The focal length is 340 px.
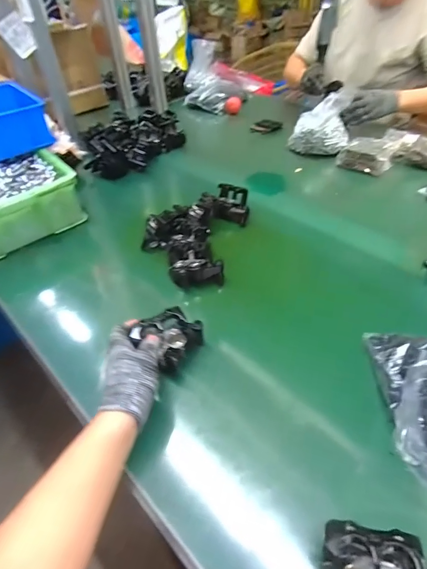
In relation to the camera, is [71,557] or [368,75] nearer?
[71,557]

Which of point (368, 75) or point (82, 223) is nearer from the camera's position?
point (82, 223)

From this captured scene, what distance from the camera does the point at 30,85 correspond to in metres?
1.105

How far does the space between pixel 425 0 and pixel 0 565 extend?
4.924 ft

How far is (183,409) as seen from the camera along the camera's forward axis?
102.4cm

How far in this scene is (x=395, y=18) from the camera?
1.030m

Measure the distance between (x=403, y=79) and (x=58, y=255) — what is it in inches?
48.28

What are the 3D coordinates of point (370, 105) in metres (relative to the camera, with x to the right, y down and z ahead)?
(0.465, -0.527, 0.998)

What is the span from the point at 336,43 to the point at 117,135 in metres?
0.856

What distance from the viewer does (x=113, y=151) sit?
92.4cm

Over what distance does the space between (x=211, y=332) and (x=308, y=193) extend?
0.503m

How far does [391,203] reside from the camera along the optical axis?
936 mm

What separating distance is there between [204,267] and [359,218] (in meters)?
0.600

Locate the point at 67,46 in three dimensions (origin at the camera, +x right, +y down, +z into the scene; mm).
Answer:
(-486, -793, 1127)

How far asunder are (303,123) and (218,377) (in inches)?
30.56

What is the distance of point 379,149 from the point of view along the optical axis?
0.893m

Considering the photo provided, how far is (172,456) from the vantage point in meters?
1.015

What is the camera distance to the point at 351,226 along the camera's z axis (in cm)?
99.8

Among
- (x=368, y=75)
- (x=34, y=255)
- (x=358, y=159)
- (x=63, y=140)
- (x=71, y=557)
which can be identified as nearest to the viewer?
(x=71, y=557)

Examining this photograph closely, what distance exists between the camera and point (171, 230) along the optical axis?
2.270 feet

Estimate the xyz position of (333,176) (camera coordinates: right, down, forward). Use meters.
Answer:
(0.339, -0.306, 0.959)

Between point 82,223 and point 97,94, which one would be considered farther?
point 97,94

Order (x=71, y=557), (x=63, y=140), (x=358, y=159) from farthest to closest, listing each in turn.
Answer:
1. (x=63, y=140)
2. (x=358, y=159)
3. (x=71, y=557)
